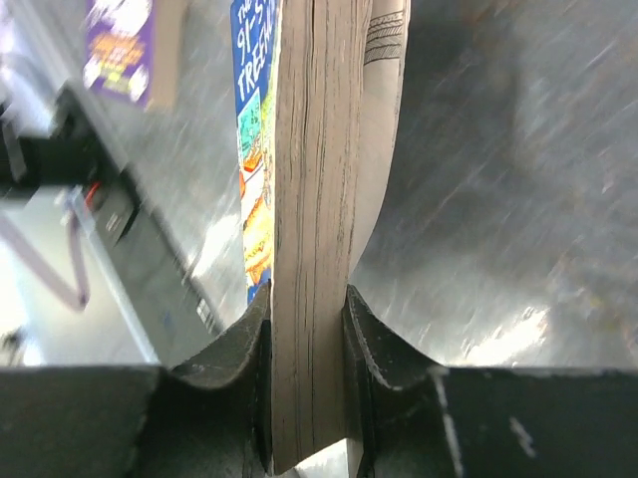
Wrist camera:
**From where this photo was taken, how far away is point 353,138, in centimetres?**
11.9 centimetres

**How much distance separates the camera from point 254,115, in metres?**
0.197 metres

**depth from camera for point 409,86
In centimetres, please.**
21.7 centimetres

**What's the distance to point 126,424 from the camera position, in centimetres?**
3.3 centimetres

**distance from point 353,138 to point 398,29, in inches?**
1.6 inches

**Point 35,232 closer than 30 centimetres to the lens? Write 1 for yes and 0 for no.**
0

